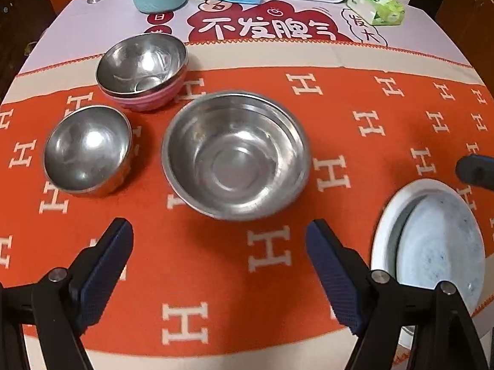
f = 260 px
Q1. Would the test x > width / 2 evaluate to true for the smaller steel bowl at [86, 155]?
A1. no

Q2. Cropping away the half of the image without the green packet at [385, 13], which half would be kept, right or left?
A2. right

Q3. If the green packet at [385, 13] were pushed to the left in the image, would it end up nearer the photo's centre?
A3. yes

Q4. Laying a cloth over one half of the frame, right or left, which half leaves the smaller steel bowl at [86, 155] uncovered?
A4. right

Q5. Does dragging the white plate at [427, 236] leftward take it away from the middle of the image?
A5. no

